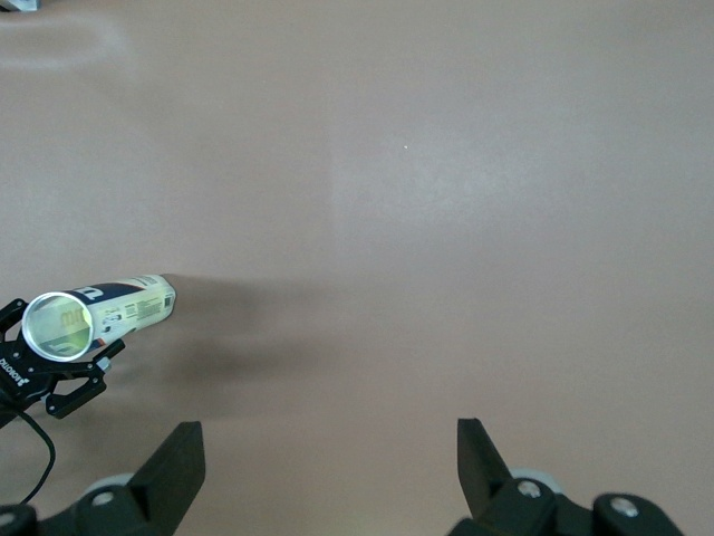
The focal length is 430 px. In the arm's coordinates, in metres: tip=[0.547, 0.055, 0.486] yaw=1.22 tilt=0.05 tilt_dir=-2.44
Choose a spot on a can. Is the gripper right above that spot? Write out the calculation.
Can: at (68, 324)
Going straight down, the gripper lands at: (364, 280)
Offset right in the picture ≈ -0.295 m
Offset up in the picture ≈ -0.016 m
Picture right, in the arm's axes = (cos(yaw), sin(yaw)) = (cos(1.22), sin(1.22)) = (0.344, 0.939)
Picture up, in the arm's axes = (-sin(yaw), cos(yaw)) = (-0.939, 0.344)
Move = offset right * picture right + offset up * picture up = -0.295 * (0.344, 0.939) + (-0.016) * (-0.939, 0.344) = (-0.086, -0.283) m
Target = tip + move = (0.547, 0.055) + (-0.086, -0.283) = (0.461, -0.228) m
Length of the move = sqrt((-0.086)^2 + (-0.283)^2) = 0.296 m
Lined up (within 0.02 m)? 0.296 >= 0.02, so no
